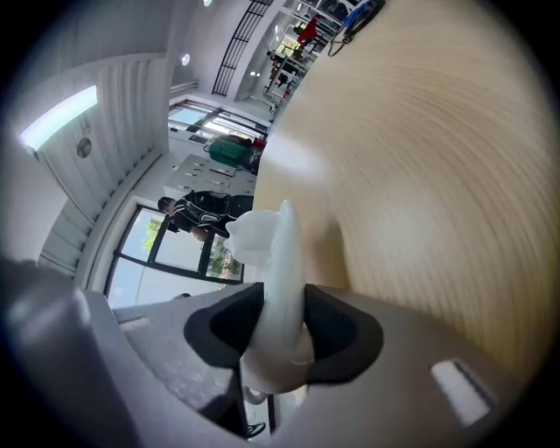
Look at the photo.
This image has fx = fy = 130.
Quick one: depth of point (226,162)? -> 264.2 centimeters from the camera.
Find the depth of point (322,217). -> About 16.8 centimeters.
In three-dimensional space, how far apart are point (226,162) and point (401,168)? -> About 315.8 centimeters, straight-line.
